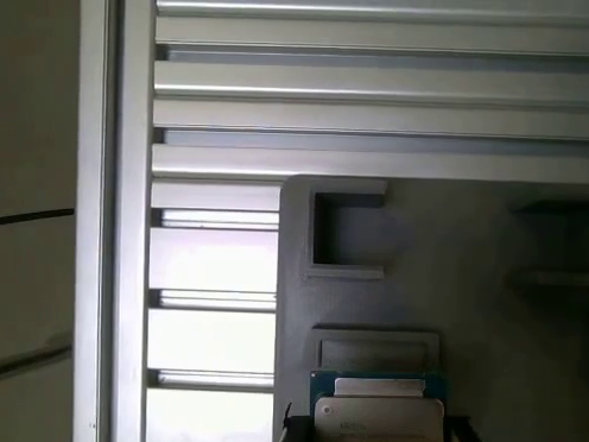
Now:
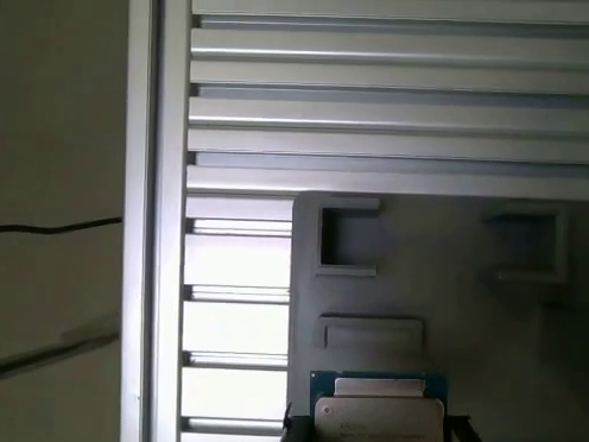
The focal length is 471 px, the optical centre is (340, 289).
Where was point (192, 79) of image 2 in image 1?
[159, 39]
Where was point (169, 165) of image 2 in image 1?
[131, 145]
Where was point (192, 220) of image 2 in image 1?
[160, 211]
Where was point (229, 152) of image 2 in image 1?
[204, 128]
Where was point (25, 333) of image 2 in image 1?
[13, 335]
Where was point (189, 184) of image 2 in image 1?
[155, 167]
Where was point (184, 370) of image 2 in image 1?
[150, 391]
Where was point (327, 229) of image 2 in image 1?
[320, 221]
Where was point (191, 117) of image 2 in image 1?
[158, 85]
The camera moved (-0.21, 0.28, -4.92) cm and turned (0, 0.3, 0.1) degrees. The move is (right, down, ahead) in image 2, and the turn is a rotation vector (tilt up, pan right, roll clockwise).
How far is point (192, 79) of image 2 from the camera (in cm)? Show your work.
Same point in image 1: (159, 39)
Lens distortion: small
With the camera's turn undone = (159, 39) rotated by (0, -0.3, -0.1) degrees = (156, 39)
Disparity in y = 39 - 79 = -40 px
Pixels from centre = 39 - 289 = -250 px
Depth = (focal length · move down - pixels from centre · move ahead) / disparity = (471 · 0.28 - (-250) · (-4.92)) / (-40) = (131.88 - 1230) / (-40) = -1098.12 / (-40) = 27.5 cm
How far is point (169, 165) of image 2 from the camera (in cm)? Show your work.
Same point in image 1: (131, 145)
Lens distortion: small
With the camera's turn undone = (131, 145) rotated by (0, -0.3, -0.1) degrees = (128, 145)
Disparity in x = 128 - 169 = -41 px
Pixels from centre = 128 - 340 = -212 px
Depth = (focal length · move right - pixels from centre · move ahead) / disparity = (471 · (-0.21) - (-212) · (-4.92)) / (-41) = (-98.91 - 1043.04) / (-41) = -1141.95 / (-41) = 27.9 cm
